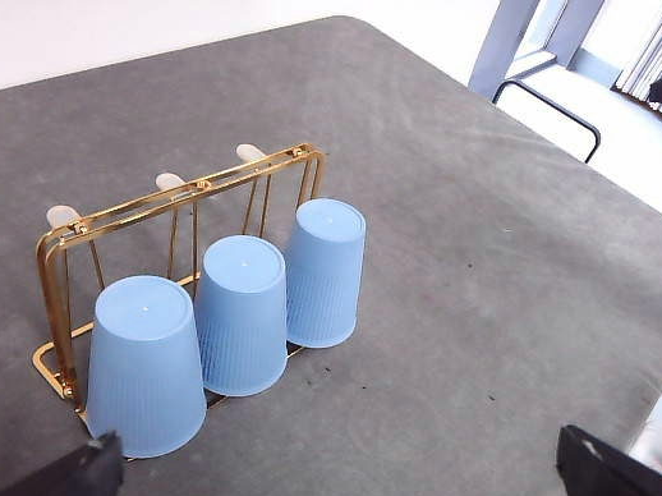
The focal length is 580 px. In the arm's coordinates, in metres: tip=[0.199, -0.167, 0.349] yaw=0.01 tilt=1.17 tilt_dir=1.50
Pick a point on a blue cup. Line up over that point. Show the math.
Blue cup: pixel (146, 393)
Going straight down, the gripper lands: below the image
Error right in the image ~ -0.089 m
Error up in the image ~ 0.159 m
Image right, in the arm's axes = (cos(yaw), sin(yaw)) = (cos(0.01), sin(0.01)) = (1.000, 0.010)
Image up, in the arm's axes = (-sin(yaw), cos(yaw)) = (-0.010, 1.000)
Move = error right * image right + error up * image up = -0.089 * (1.000, 0.010) + 0.159 * (-0.010, 1.000) = (-0.091, 0.158) m
Target = tip + move = (0.199, -0.167) + (-0.091, 0.158) = (0.108, -0.009) m
Length of the move = sqrt((-0.091)**2 + 0.158**2) = 0.182 m
Lined up before the move (within 0.02 m)? 0.182 >= 0.02, so no
